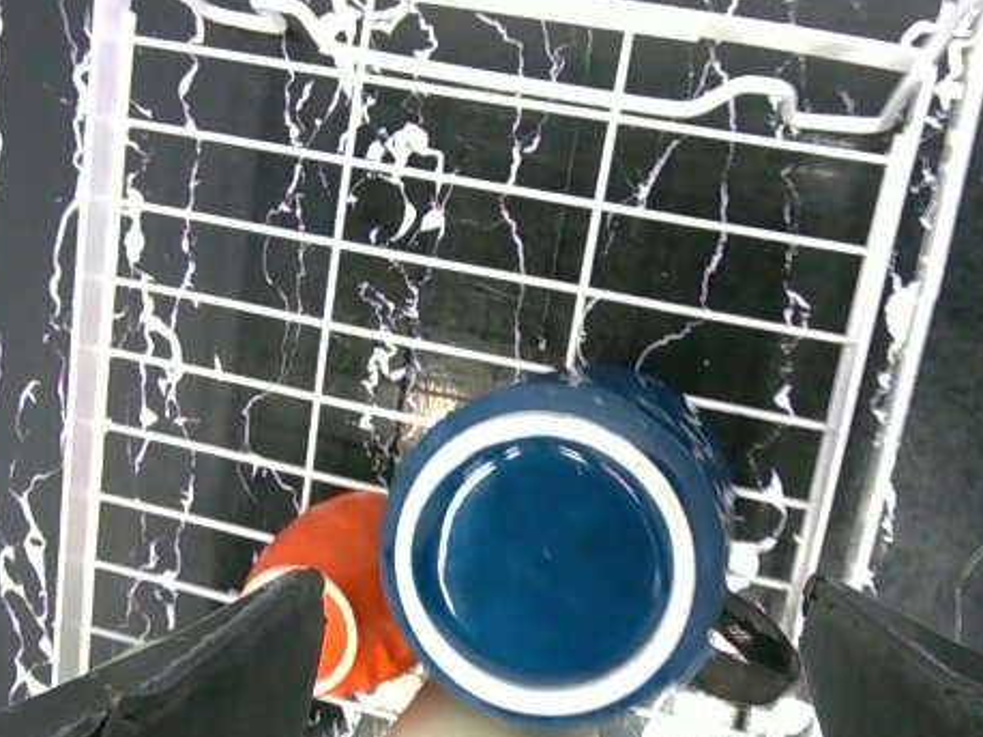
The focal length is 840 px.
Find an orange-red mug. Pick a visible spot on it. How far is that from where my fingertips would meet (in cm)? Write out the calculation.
Where the fingertips would meet: at (556, 596), depth: about 14.9 cm
Orange-red mug: at (331, 540), depth: about 25.2 cm
Forward = object depth - fingertip depth = 25.2 - 14.9 = 10.3 cm
Right of the fingertips: about -6.9 cm
Down from the fingertips: about -0.3 cm
Total distance = sqrt(forward^2 + right^2 + down^2) = sqrt(10.3^2 + (-6.9)^2 + (-0.3)^2) = 12.4 cm
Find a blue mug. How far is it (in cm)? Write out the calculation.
Pixel: (561, 521)
Edge pixels: (505, 386), (622, 710)
Size in pixels = sqrt((622 - 505)^2 + (710 - 386)^2) = 344 px
Actual size: about 7.8 cm
Distance = focal length * actual size / size in pixels = 840 * 7.8 / 344 = 19.0 cm
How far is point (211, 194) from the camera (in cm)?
33.0
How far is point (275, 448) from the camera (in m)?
0.341
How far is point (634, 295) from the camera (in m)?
0.307
